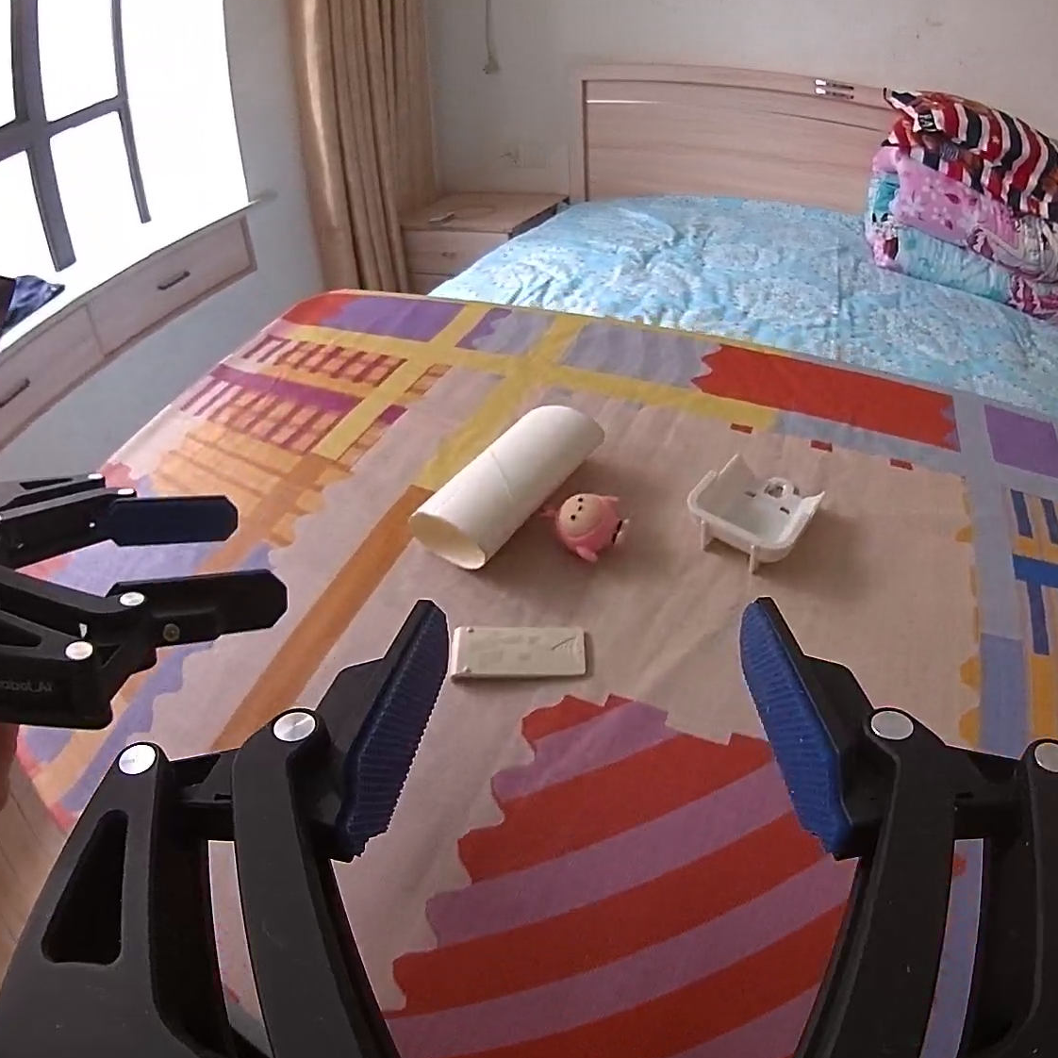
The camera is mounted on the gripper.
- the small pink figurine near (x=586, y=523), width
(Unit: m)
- Best guess: 0.032 m.
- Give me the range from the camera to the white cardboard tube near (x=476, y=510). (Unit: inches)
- Maybe 10.1 in.
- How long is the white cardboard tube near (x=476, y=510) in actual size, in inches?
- I'd put the white cardboard tube near (x=476, y=510) at 4.1 in.
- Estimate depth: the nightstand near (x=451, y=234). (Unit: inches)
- Roughly 69.1 in.
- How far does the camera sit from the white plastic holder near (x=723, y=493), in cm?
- Roughly 29.0 cm.
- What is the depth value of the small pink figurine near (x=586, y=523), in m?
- Roughly 0.264 m from the viewpoint.
